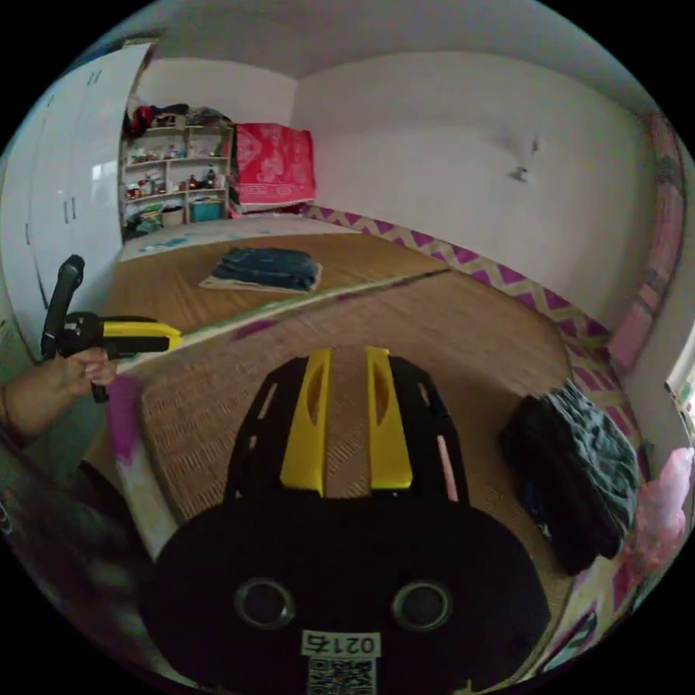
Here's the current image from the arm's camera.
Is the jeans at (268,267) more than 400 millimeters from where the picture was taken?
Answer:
Yes
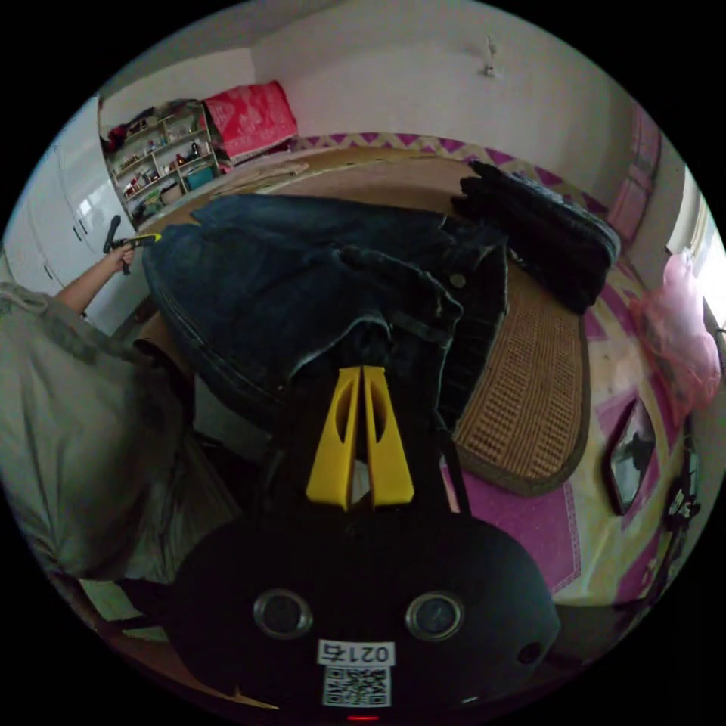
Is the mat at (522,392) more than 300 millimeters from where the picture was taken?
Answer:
No
